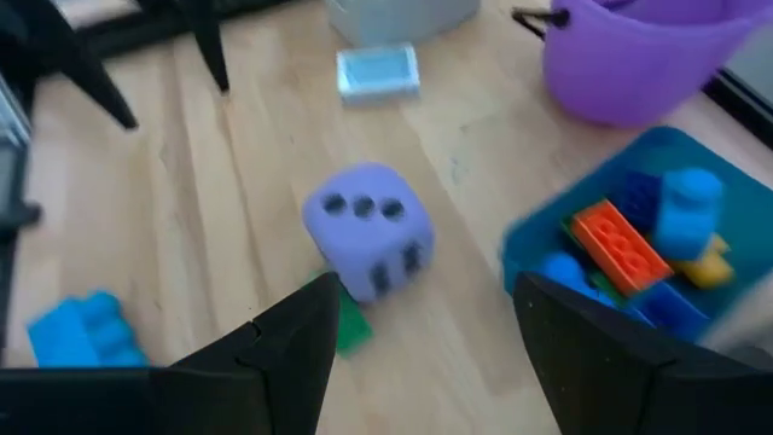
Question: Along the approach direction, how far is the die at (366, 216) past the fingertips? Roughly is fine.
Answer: 7 inches.

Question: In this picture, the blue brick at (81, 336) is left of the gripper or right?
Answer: Left.

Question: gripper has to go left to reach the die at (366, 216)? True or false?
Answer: True.

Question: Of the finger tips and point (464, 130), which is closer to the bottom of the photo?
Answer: The finger tips.

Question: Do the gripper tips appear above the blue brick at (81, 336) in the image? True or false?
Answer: True.

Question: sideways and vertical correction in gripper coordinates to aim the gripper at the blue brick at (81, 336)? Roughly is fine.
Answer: Left 10 inches, down 5 inches.

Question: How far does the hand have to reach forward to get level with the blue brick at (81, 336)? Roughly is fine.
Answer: 6 inches.

